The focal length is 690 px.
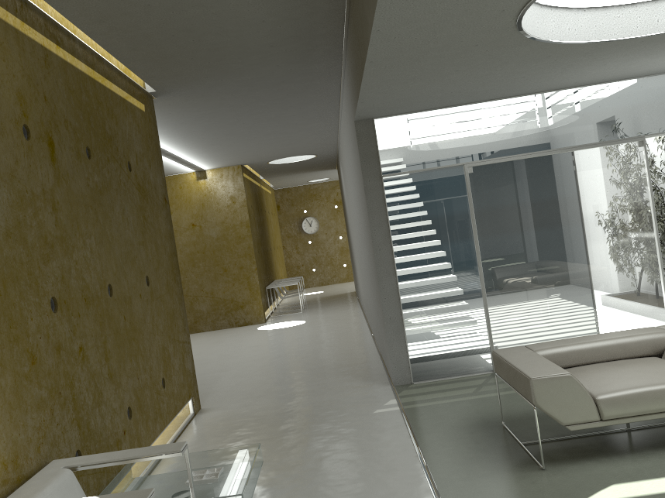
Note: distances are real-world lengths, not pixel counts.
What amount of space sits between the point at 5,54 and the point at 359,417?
156 inches

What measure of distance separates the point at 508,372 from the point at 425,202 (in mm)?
2559

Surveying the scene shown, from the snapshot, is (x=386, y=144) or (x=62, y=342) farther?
(x=386, y=144)

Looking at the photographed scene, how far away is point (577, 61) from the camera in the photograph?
5.63 m

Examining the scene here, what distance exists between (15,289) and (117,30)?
7.59ft

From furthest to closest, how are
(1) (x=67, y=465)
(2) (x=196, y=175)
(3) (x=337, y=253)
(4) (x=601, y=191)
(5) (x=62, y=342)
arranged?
(3) (x=337, y=253)
(2) (x=196, y=175)
(4) (x=601, y=191)
(5) (x=62, y=342)
(1) (x=67, y=465)

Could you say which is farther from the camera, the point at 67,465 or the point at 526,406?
the point at 526,406

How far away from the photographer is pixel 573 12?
489cm

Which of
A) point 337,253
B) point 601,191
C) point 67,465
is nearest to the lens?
point 67,465

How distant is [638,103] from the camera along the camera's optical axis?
690 centimetres

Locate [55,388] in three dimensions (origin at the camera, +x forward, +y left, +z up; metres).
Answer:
(3.76, 1.53, -0.77)

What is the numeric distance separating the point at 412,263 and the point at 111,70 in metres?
3.35

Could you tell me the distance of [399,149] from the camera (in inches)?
272

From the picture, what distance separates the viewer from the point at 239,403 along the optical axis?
23.5 ft

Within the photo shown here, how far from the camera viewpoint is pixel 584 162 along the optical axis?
22.5 ft

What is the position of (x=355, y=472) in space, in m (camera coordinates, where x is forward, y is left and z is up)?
(4.64, -0.15, -1.51)

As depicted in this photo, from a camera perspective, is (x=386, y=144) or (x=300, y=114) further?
(x=300, y=114)

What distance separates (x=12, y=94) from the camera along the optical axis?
3.78 meters

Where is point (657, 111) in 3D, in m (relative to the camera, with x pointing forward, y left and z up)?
(6.90, -3.22, 1.37)

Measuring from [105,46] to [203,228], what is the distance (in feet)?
29.3

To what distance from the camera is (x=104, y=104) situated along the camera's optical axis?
17.8ft

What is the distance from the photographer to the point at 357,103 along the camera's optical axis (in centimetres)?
597

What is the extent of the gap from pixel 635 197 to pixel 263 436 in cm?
428
